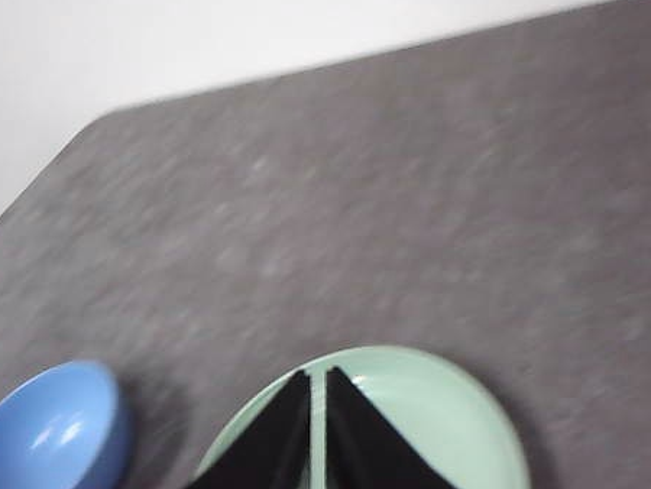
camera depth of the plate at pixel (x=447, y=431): 37.8 cm.
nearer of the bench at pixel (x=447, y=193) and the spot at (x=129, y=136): The bench at pixel (x=447, y=193).
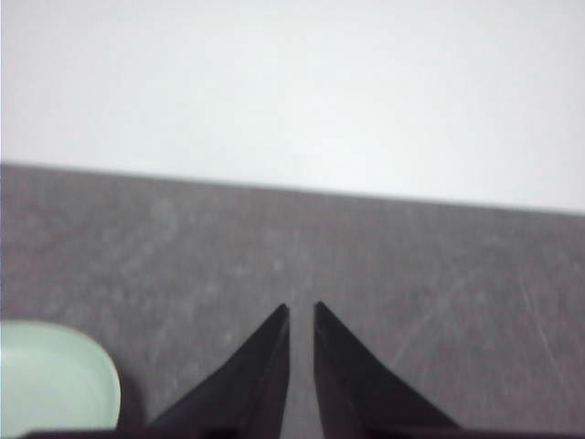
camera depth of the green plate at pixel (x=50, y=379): 29.9 cm.
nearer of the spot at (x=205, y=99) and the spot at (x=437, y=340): The spot at (x=437, y=340).
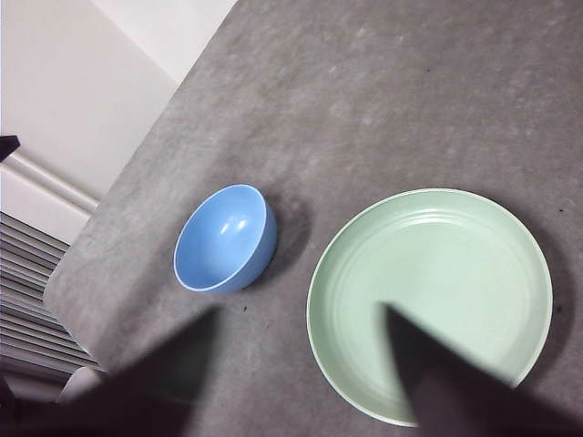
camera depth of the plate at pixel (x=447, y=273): 35.5 cm.
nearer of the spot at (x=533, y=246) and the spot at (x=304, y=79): The spot at (x=533, y=246).
